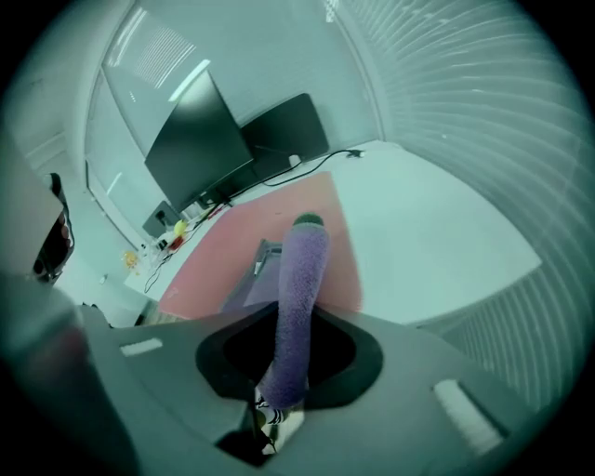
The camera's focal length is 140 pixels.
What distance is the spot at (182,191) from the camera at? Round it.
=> Approximately 24 inches.
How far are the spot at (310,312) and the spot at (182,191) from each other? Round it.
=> Approximately 33 inches.
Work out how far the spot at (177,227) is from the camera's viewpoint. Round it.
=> Approximately 27 inches.
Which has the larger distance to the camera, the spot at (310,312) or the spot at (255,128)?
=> The spot at (255,128).
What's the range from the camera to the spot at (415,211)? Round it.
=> Approximately 7 inches.
